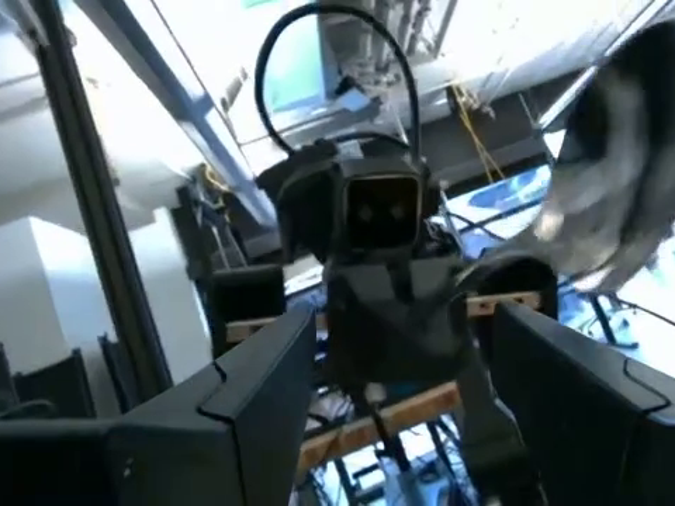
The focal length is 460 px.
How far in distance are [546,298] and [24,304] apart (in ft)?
13.484

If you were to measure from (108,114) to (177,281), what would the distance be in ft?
4.618

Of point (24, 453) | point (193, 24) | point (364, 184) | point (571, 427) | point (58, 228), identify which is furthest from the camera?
point (58, 228)

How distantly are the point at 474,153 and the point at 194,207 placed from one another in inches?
111.90

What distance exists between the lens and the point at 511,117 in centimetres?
473.8

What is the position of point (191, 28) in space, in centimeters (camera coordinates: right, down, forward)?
(-93.5, -145.3, 300.4)

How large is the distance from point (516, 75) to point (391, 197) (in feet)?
16.245

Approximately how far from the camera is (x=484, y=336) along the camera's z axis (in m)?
0.253

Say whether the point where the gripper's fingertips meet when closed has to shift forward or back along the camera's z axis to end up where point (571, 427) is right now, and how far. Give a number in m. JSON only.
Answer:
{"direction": "back", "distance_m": 0.031}

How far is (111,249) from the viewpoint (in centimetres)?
55.3

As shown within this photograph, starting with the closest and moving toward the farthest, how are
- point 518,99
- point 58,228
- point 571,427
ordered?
1. point 571,427
2. point 58,228
3. point 518,99

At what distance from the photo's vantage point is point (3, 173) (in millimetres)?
3557

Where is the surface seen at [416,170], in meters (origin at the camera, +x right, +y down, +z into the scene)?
(0.044, -0.046, 0.250)

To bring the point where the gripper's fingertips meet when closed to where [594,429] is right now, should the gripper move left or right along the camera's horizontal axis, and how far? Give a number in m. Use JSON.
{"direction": "right", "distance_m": 0.023}

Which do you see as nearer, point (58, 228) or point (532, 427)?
point (532, 427)

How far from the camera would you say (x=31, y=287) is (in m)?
3.567

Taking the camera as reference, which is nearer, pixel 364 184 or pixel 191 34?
pixel 364 184

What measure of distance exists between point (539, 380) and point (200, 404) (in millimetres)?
64

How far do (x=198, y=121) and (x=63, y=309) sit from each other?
68.95 inches

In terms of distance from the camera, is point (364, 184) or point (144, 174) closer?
point (364, 184)

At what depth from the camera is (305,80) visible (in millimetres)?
3482

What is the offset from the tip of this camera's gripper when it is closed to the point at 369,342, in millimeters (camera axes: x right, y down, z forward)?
(-3, 24, 105)

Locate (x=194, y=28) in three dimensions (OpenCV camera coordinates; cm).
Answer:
(-91.9, -145.7, 301.2)

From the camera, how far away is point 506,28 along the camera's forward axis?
12.642 ft

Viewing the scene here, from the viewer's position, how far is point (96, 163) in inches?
22.52

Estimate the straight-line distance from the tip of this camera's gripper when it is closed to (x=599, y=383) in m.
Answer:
0.046

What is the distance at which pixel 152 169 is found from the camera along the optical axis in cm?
399.8
